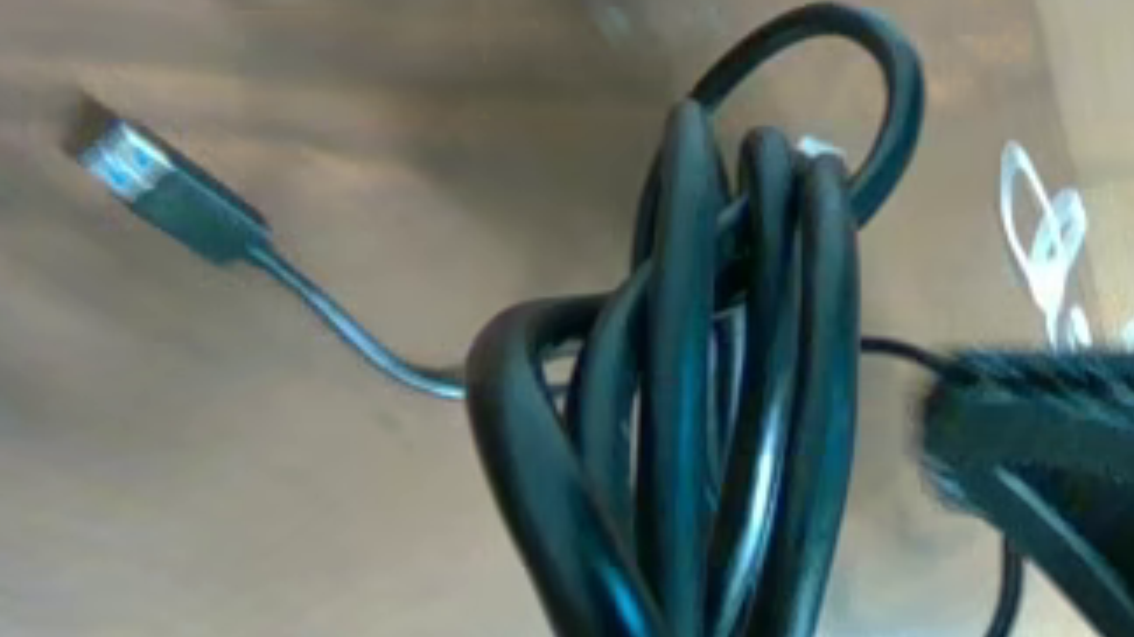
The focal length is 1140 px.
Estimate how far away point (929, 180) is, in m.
0.615
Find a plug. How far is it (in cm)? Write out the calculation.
Location: (169, 190)
Endpoints: (74, 119), (250, 251)
Size in pixels = √((250 − 74)² + (251 − 119)²) = 220 px
True size ≈ 4.6 cm
Depth = focal length × true size ÷ size in pixels = 1140 × 4.6 ÷ 220 = 23.8 cm
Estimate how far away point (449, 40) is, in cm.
32.7
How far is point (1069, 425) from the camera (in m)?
0.184
